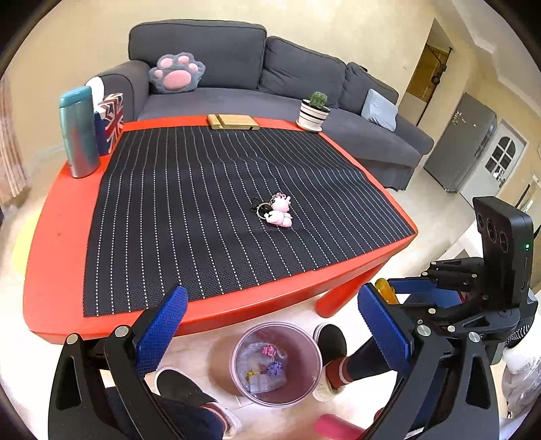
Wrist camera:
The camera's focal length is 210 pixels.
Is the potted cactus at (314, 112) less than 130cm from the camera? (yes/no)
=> yes
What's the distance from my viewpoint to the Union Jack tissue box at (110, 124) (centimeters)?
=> 28.1cm
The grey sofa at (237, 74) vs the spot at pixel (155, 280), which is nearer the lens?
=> the spot at pixel (155, 280)
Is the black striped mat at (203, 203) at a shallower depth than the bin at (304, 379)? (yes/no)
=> yes
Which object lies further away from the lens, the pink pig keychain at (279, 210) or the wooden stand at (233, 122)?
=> the wooden stand
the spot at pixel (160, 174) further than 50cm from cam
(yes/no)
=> no
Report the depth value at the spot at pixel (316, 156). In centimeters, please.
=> 48.7cm
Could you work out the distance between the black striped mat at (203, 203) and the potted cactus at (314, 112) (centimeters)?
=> 47.4cm
